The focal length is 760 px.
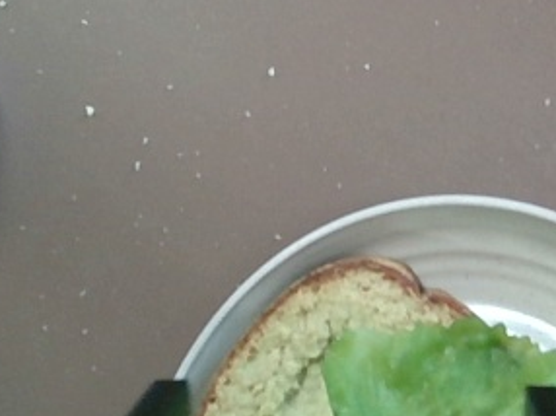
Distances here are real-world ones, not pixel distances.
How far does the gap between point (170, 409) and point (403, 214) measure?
4.78 inches

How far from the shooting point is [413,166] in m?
0.283

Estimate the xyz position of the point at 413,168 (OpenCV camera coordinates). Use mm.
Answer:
(51, -15, 283)

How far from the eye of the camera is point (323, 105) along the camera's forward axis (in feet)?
1.015

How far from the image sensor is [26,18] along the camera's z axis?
40.9 centimetres

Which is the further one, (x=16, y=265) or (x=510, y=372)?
(x=16, y=265)

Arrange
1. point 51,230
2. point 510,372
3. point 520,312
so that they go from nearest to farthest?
1. point 510,372
2. point 520,312
3. point 51,230

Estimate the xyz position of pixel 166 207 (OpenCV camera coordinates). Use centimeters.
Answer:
(-4.5, -0.1, 32.9)

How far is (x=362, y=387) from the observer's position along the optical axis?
0.621 ft

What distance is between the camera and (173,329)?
12.13 inches

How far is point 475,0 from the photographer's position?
29.3 cm

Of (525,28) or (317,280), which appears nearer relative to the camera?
(317,280)

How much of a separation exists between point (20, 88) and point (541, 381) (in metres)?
0.305

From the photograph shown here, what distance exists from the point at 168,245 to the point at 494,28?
159mm

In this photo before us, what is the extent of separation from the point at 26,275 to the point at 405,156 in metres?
0.176

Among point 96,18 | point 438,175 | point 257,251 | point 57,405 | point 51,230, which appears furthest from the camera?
point 96,18

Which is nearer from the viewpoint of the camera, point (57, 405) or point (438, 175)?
point (438, 175)

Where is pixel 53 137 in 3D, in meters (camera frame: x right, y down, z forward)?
(-0.103, -0.034, 0.372)

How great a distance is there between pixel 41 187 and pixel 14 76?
7.0 centimetres

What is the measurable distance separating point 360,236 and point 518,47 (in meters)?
0.098

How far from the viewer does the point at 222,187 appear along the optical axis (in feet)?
1.047

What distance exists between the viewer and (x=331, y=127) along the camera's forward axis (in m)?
0.305

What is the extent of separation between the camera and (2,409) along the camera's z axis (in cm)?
33.4
